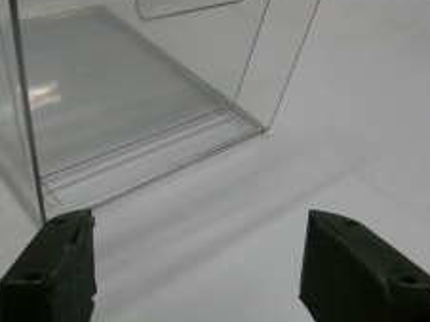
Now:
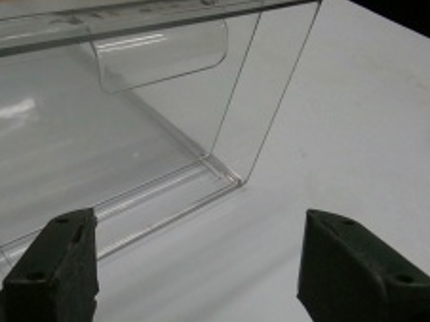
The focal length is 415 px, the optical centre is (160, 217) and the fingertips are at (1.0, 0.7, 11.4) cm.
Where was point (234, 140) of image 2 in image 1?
[256, 92]
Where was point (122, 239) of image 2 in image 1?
[152, 175]
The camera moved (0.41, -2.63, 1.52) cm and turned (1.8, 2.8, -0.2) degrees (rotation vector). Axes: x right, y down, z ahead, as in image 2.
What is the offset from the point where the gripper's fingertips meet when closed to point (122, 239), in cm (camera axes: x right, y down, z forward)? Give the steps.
In image 1: (152, 175)
Lens distortion: small
Corrected for the turn = (152, 175) rotated by (-1.8, -2.8, 0.2) degrees = (132, 188)
Parallax in y = 188 - 239 = -51 px
Pixels from centre = 188 - 217 = -29 px
Depth = (focal length * move down - pixels from centre * move ahead) / parallax = (415 * (-2.63) - (-29) * 1.52) / (-51) = (-1091.45 - (-44.08)) / (-51) = -1047.37 / (-51) = 20.5 cm
Right of the camera = (x - centre x) * depth / focal length = (122 - 160) * 20.5 / 415 = -1.9 cm
Down from the camera = (y - centre y) * depth / focal length = (239 - 217) * 20.5 / 415 = 1.1 cm
Offset = (right, down, depth) - fingertips = (-1.9, 1.1, 20.5) - (1.0, 0.7, 11.4) = (-2.9, 0.4, 9.1) cm
Between the fingers? no
